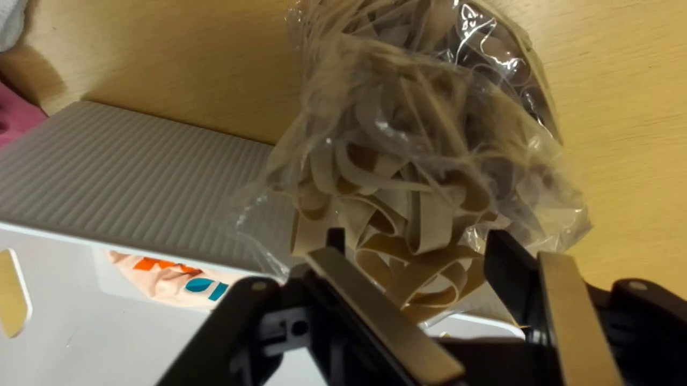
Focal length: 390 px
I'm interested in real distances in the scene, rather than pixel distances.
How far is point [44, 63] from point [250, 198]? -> As the crow flies, point [44, 63] to point [250, 198] is 21.1cm.
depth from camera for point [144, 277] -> From the lens, point [144, 277] is about 40.8cm away.
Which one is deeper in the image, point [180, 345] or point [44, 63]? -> Looking at point [44, 63] and point [180, 345], the one further back is point [180, 345].
